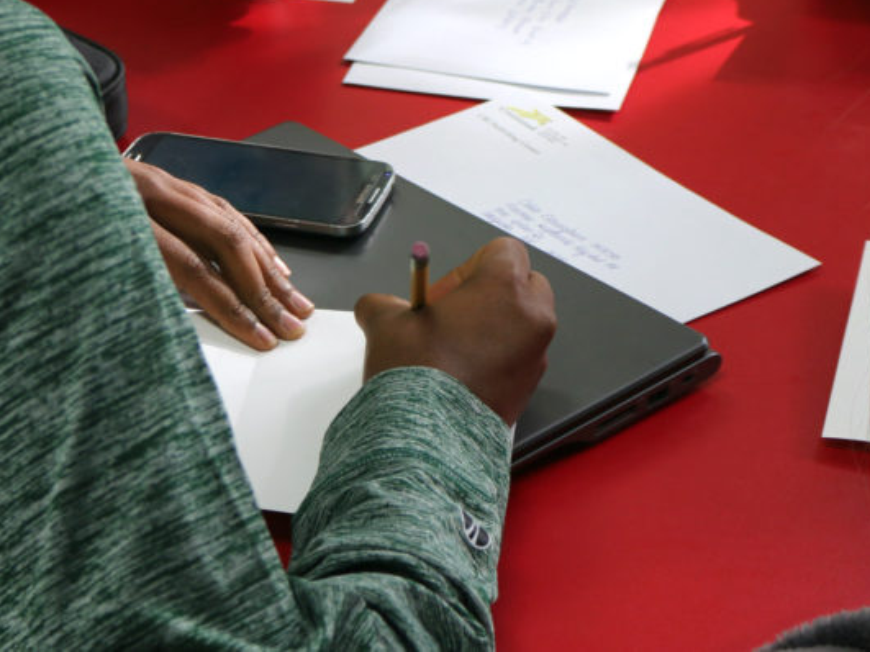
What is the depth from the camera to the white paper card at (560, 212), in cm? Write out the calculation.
Edge pixels: (361, 149), (816, 266)
Physical span parallel to the image plane: about 30.8 cm
Span in the image = sqrt((816 - 361)^2 + (266 - 149)^2) = 470 px
Focal length: about 1650 px
Depth = focal length * physical span / span in the image = 1650 * 30.8 / 470 = 108.1 cm
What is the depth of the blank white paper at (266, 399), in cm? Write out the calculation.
Edge pixels: (189, 312), (295, 512)
Physical span parallel to the image plane: about 12.4 cm
Span in the image = sqrt((295 - 189)^2 + (512 - 312)^2) = 226 px
Depth = focal length * physical span / span in the image = 1650 * 12.4 / 226 = 90.5 cm
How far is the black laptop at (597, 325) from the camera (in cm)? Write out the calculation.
Edge pixels: (247, 140), (705, 381)
Physical span parallel to the image plane: about 29.4 cm
Span in the image = sqrt((705 - 247)^2 + (381 - 140)^2) = 518 px
Depth = focal length * physical span / span in the image = 1650 * 29.4 / 518 = 93.6 cm
